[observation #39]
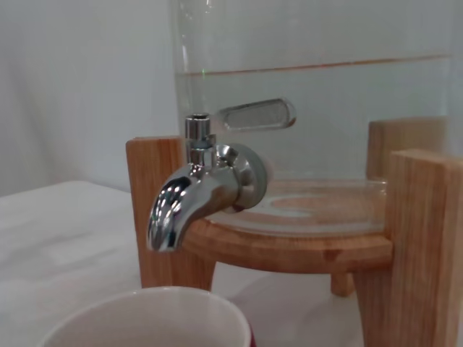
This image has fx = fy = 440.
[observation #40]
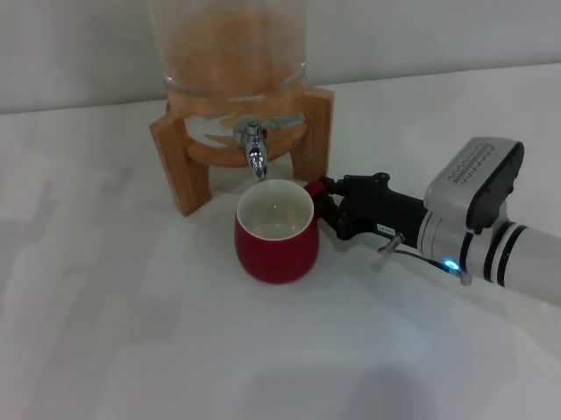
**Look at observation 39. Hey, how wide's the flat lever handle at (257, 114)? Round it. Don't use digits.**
One centimetre.

